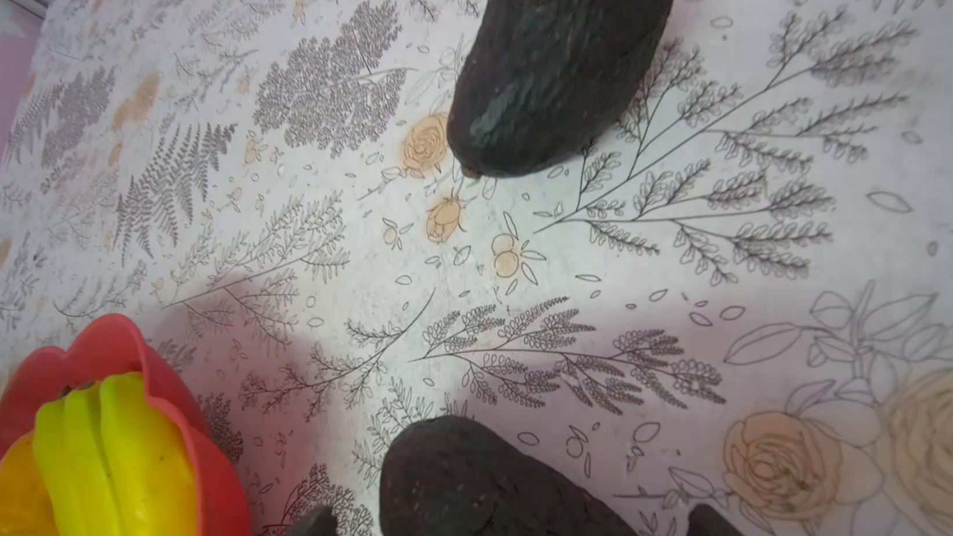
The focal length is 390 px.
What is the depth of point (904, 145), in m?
0.106
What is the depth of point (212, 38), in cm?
30.2
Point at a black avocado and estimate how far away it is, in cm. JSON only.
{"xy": [555, 67], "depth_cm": 10.9}
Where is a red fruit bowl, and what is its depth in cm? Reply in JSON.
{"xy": [111, 350], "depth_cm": 18.6}
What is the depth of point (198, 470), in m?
0.129
